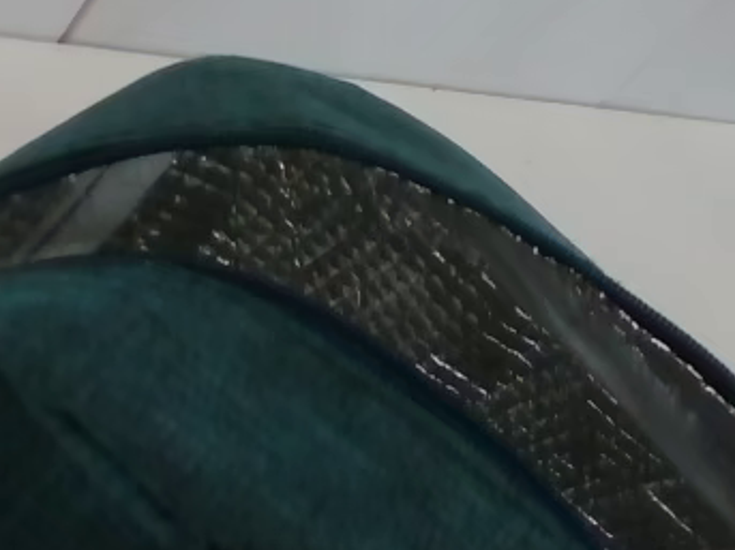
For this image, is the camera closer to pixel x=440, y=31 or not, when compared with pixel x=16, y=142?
nope

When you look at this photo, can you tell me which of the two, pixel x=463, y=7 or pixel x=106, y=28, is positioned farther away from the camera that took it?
pixel x=463, y=7

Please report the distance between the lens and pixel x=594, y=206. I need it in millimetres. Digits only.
714

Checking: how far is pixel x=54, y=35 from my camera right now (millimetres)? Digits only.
499

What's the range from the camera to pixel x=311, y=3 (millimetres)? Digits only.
552

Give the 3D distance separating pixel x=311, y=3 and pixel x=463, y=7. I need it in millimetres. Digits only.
88

